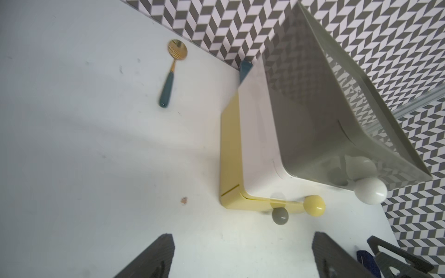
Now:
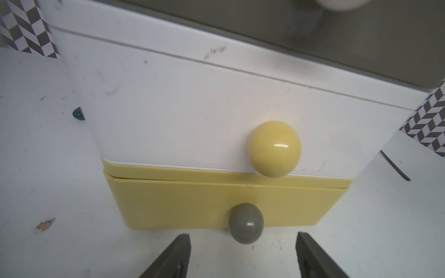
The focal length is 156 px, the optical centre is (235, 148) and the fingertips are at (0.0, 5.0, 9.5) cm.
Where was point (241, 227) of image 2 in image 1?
[278, 217]
